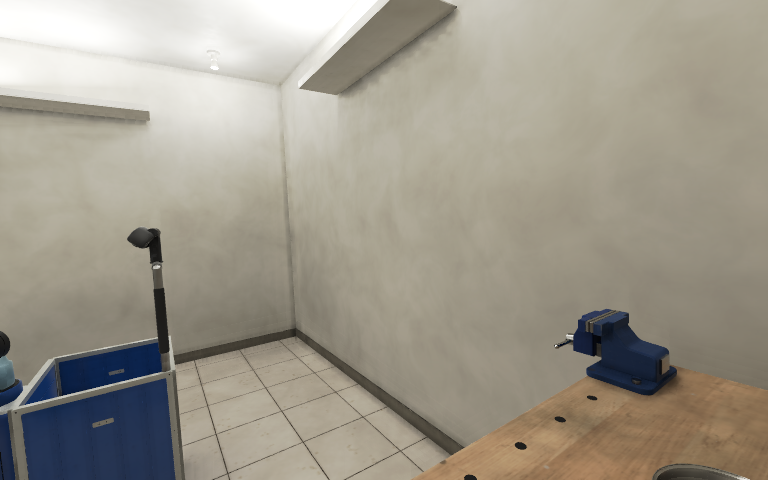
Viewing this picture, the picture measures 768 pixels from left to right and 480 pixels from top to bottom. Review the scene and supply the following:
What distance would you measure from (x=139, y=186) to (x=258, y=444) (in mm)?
2377

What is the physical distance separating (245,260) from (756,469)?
355.6cm

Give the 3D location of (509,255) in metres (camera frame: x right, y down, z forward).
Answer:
(0.522, 0.064, 1.423)

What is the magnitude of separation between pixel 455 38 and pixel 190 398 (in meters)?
2.89

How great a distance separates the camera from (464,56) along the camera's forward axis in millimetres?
1541

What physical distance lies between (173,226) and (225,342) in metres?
1.22

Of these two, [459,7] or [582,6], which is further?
[459,7]

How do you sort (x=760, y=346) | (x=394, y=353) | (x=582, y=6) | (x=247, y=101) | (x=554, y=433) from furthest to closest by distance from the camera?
(x=247, y=101), (x=394, y=353), (x=582, y=6), (x=760, y=346), (x=554, y=433)

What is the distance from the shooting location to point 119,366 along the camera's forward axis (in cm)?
173.5

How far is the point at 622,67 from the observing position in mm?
1039

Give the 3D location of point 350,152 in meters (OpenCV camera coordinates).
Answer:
(-0.242, -0.633, 2.474)

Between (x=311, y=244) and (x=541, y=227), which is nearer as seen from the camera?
(x=541, y=227)

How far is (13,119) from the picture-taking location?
253.4 cm

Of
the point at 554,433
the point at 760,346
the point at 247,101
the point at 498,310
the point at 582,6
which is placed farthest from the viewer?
the point at 247,101

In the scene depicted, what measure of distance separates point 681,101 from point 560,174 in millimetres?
370

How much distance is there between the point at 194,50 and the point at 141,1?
63.8 centimetres

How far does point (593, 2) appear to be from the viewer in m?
1.09

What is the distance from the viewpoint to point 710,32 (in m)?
0.87

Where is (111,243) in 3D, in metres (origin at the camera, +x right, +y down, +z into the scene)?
(-2.288, 0.029, 2.872)

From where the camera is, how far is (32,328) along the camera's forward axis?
2623 mm

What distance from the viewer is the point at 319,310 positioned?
3.19m

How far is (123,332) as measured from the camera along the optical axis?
2935mm

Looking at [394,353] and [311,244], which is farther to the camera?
[311,244]
